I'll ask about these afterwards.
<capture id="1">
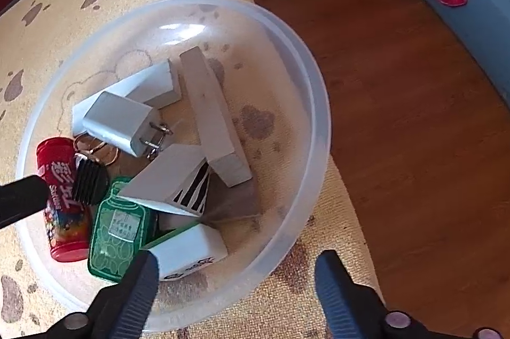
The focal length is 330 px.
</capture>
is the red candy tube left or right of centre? Left.
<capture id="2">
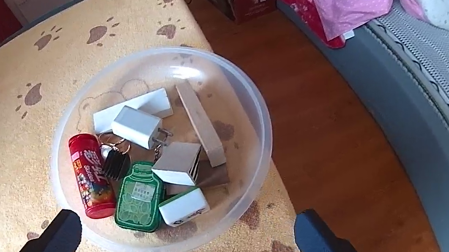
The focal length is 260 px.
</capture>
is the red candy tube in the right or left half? Left.
